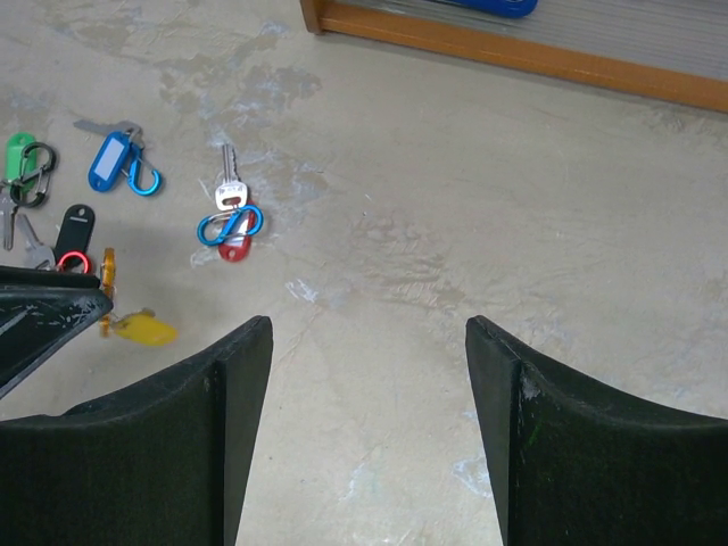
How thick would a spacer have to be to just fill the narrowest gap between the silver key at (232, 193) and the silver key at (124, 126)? 6.3cm
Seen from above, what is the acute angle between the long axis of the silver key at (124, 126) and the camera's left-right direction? 5°
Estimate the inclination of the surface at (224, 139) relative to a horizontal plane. 0°
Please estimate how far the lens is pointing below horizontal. 81°
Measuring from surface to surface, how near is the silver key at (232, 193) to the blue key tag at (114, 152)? 6.4cm
